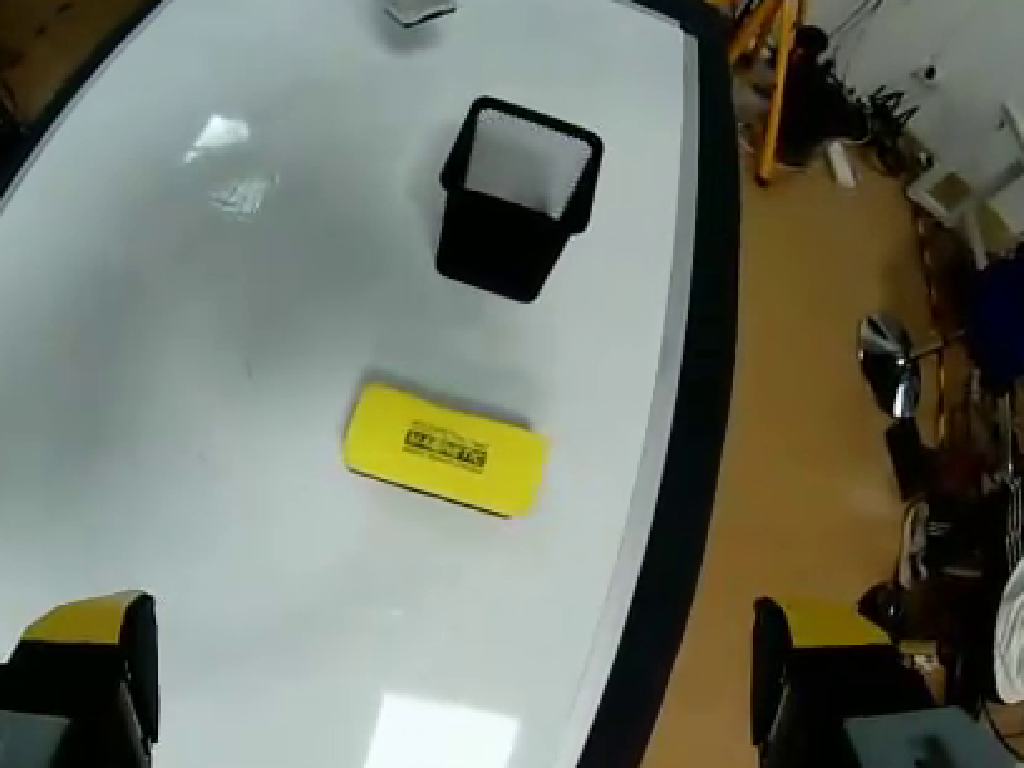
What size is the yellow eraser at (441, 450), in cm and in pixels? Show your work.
Real size: about 11.1 cm
Edge pixels: (350, 422), (541, 482)
Size in pixels = sqrt((541 - 350)^2 + (482 - 422)^2) = 200 px
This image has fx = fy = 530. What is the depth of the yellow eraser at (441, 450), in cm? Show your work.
Depth = focal length * real size / size in pixels = 530 * 11.1 / 200 = 29.4 cm
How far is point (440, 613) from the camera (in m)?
0.286
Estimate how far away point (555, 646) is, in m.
0.287
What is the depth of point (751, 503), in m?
1.155
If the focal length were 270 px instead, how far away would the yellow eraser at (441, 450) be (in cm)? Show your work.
Depth = focal length * real size / size in pixels = 270 * 11.1 / 200 = 15.0 cm
